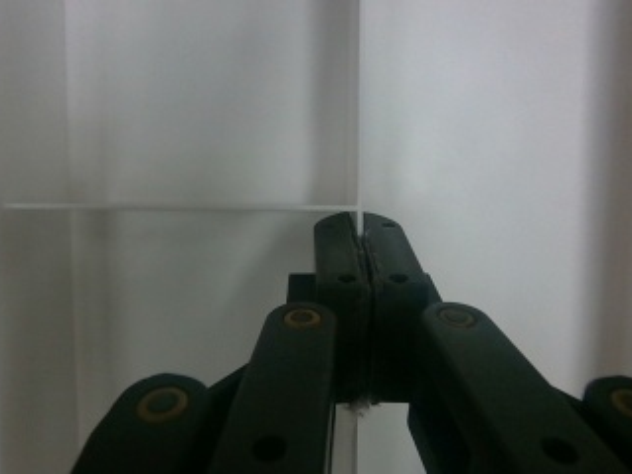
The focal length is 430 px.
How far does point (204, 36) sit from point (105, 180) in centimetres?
6.1

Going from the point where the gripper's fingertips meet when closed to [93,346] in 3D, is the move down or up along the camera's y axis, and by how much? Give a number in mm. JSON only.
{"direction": "down", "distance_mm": 34}

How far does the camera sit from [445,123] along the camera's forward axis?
0.500 feet

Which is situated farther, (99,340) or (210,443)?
(99,340)

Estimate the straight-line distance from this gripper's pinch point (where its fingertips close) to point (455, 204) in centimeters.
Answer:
6.4

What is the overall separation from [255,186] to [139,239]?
0.153ft

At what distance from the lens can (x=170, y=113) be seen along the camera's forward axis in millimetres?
150

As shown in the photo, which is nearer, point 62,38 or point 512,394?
point 512,394

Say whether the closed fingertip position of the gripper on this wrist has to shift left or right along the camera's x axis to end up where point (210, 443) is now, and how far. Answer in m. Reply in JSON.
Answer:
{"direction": "left", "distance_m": 0.023}

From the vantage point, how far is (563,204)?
0.160 metres

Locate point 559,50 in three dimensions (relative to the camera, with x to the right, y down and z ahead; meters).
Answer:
(0.086, -0.065, 0.150)

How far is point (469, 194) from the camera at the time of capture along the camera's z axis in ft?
0.517

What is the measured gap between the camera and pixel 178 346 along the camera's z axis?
16.1 cm

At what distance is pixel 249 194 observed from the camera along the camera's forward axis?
6.13 inches

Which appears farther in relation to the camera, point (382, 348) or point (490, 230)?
point (490, 230)

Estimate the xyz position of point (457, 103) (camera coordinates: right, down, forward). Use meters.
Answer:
(0.050, -0.047, 0.152)

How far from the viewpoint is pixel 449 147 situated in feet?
0.505

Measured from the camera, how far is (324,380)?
61 mm

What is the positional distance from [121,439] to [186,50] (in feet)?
0.429

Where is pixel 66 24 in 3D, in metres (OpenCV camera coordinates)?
(-0.085, -0.072, 0.144)

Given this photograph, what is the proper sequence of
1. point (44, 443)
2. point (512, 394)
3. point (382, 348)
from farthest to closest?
point (44, 443), point (382, 348), point (512, 394)

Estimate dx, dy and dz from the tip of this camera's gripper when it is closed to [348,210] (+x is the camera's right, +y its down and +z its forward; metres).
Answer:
(0.001, -0.016, 0.025)

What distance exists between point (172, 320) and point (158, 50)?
0.316 feet

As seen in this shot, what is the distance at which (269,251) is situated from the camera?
158 millimetres

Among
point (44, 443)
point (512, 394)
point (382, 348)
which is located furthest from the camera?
point (44, 443)

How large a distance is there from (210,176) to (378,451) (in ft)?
0.388
